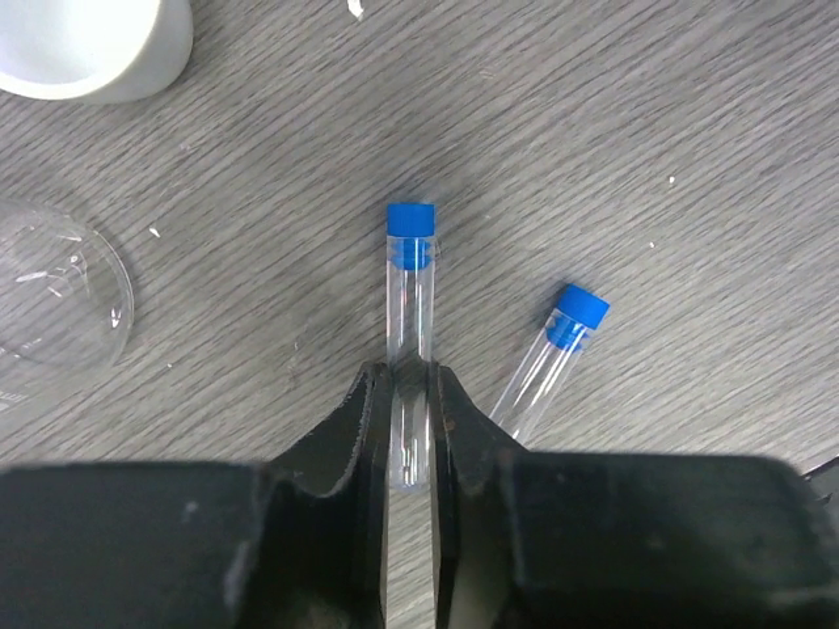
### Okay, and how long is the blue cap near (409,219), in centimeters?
1.2 cm

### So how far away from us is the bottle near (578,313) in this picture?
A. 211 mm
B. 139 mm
B. 139 mm

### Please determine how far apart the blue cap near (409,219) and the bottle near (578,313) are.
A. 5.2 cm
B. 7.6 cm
A. 5.2 cm

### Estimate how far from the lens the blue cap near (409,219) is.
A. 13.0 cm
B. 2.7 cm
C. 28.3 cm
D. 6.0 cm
A. 13.0 cm

